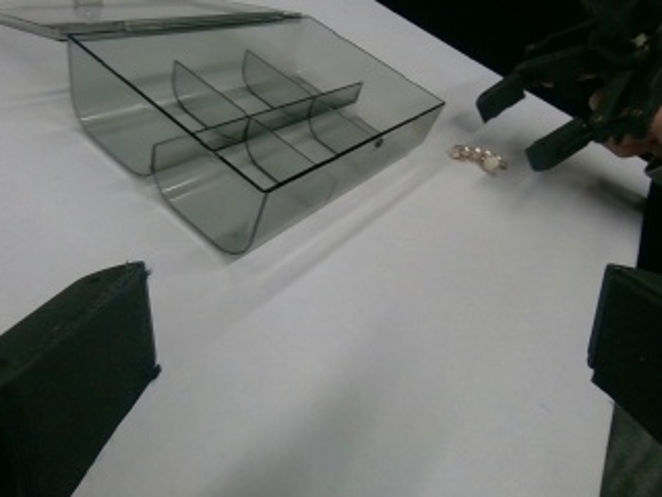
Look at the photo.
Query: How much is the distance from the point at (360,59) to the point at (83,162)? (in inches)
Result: 7.7 inches.
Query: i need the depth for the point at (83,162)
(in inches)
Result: 8.2 inches.
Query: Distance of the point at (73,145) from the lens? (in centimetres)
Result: 21.5 centimetres.
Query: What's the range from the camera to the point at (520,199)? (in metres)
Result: 0.337 metres.
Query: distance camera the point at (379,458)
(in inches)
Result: 6.2 inches.
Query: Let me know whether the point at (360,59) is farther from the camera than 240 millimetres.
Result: Yes.
